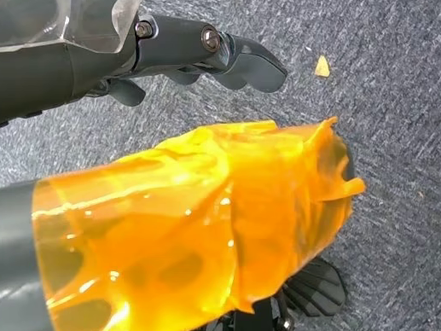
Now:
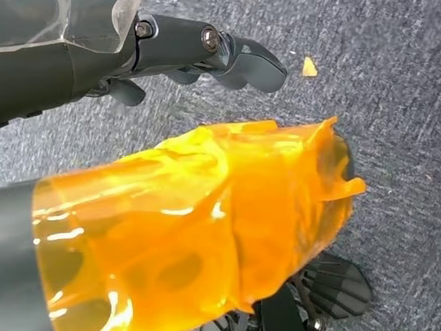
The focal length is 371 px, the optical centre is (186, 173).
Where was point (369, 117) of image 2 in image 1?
[373, 126]
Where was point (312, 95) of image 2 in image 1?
[321, 95]
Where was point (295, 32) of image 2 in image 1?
[314, 28]
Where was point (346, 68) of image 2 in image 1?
[359, 73]
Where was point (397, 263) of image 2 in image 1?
[376, 272]
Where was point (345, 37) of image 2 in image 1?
[364, 42]
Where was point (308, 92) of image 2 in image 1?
[317, 92]
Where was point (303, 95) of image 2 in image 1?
[311, 94]
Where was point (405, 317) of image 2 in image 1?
[374, 324]
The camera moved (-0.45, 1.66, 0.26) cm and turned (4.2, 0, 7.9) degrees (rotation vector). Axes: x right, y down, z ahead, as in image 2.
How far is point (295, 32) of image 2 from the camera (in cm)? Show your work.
Same point in image 1: (314, 28)
Lens distortion: small
With the camera's turn undone = (314, 28) rotated by (-4.2, 0, -7.9) degrees = (292, 43)
Disparity in y = 43 − 32 = 11 px
Pixels from centre = 43 − 173 = -130 px
Depth = (focal length × move down − pixels from centre × move ahead) ÷ disparity = (371 × 1.66 − (-130) × 0.26) ÷ 11 = (615.86 − (-33.8)) ÷ 11 = 649.66 ÷ 11 = 59.1 cm
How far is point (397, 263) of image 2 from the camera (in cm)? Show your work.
Same point in image 1: (376, 272)
Lens distortion: small
With the camera's turn undone = (376, 272) rotated by (-4.2, 0, -7.9) degrees = (394, 274)
Disparity in y = 274 − 263 = 11 px
Pixels from centre = 274 − 173 = 101 px
Depth = (focal length × move down − pixels from centre × move ahead) ÷ disparity = (371 × 1.66 − 101 × 0.26) ÷ 11 = (615.86 − 26.26) ÷ 11 = 589.6 ÷ 11 = 53.6 cm
